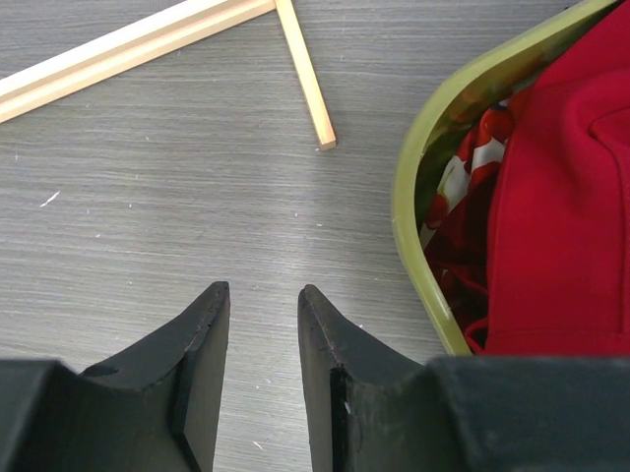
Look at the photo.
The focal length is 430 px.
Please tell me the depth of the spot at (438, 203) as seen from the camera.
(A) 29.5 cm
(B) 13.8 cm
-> A
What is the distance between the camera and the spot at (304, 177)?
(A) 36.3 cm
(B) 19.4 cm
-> A
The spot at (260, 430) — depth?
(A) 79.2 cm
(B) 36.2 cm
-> B
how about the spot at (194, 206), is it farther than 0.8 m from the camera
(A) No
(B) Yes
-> A
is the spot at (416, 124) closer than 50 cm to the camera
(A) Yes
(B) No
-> A
